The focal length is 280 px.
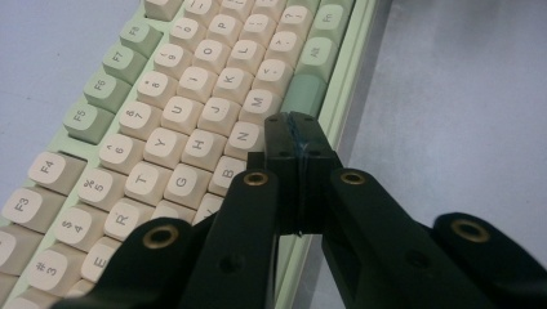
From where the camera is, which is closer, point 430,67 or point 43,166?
point 43,166

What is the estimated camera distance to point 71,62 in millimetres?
215

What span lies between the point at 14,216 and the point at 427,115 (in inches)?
8.00

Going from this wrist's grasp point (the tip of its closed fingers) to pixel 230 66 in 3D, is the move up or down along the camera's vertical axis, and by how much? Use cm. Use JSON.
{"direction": "up", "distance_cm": 4.2}

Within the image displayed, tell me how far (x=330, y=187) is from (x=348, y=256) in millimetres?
19

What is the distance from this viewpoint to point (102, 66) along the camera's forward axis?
0.496ft

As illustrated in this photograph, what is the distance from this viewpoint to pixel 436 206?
0.13 metres

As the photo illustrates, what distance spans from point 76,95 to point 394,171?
0.711ft

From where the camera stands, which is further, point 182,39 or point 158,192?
point 182,39

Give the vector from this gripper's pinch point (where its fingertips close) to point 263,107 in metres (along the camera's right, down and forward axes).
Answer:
(-0.009, -0.018, 0.025)

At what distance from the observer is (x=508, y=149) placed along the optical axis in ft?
0.44

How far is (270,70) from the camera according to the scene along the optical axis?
5.53 inches

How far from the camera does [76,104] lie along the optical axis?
0.14 meters

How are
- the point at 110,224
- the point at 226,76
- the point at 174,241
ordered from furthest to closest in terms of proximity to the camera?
the point at 226,76
the point at 110,224
the point at 174,241

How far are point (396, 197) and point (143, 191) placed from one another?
0.12 metres

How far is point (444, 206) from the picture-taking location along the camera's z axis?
0.426 ft

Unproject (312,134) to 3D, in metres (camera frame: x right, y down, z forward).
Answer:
(0.013, -0.007, 0.097)

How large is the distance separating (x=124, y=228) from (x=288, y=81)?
0.10m

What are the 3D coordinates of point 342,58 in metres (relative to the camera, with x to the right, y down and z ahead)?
(0.036, -0.050, 0.146)

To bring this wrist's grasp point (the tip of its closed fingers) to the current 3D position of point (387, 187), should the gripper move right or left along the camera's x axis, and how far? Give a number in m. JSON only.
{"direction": "right", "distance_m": 0.051}

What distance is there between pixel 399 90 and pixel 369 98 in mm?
17

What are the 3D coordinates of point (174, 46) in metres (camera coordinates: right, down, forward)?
(-0.054, -0.059, 0.151)

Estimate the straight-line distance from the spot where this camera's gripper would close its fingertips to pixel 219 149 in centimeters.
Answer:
3.9

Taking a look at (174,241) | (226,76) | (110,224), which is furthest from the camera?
(226,76)

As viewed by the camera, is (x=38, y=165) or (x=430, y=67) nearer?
(x=38, y=165)

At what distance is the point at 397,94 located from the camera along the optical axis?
156mm

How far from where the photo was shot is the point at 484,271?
0.05 metres
